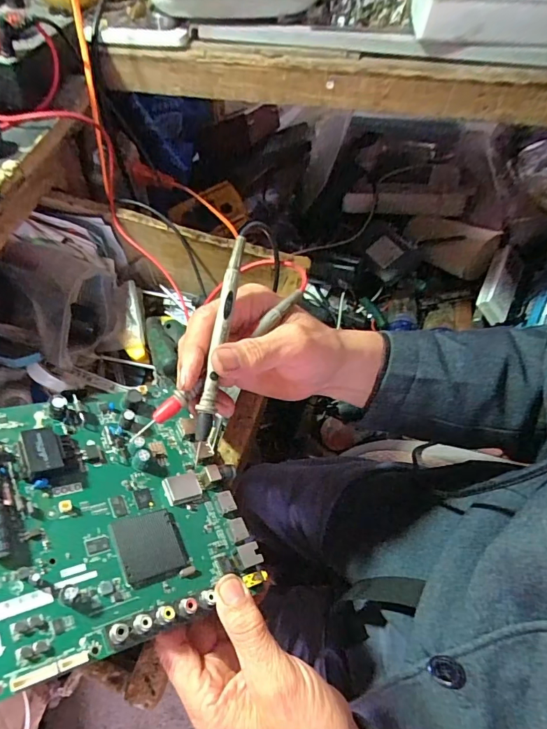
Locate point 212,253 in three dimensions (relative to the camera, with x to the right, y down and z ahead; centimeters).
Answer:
(-6.9, -10.5, 46.9)

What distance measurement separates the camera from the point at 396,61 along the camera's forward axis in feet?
1.45

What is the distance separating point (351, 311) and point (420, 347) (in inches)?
16.55

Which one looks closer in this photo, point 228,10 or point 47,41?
point 47,41

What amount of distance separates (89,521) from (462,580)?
0.27 m

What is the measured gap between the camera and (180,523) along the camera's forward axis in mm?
274

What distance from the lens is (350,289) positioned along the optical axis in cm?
77.1

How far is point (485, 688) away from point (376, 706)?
0.427ft

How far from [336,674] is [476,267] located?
605 mm

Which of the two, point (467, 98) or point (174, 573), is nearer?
point (174, 573)

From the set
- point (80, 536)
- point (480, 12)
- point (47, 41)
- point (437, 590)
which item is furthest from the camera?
point (480, 12)

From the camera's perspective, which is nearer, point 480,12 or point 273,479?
point 480,12

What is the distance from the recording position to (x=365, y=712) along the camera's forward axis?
351 millimetres

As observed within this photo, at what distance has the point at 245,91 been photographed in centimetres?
46.5

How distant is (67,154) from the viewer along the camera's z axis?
46.8 cm

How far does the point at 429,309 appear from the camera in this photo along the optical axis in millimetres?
778

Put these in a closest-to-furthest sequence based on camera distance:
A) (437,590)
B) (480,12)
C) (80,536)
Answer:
(80,536), (437,590), (480,12)

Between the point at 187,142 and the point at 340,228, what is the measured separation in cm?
30.7

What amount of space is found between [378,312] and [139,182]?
0.41 m

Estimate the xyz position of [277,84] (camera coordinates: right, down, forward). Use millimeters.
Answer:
(-7, -242, 455)

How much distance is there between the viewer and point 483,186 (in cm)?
78.5

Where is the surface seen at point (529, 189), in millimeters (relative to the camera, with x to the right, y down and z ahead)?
(338, -225, 741)

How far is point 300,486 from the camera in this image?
53.6cm
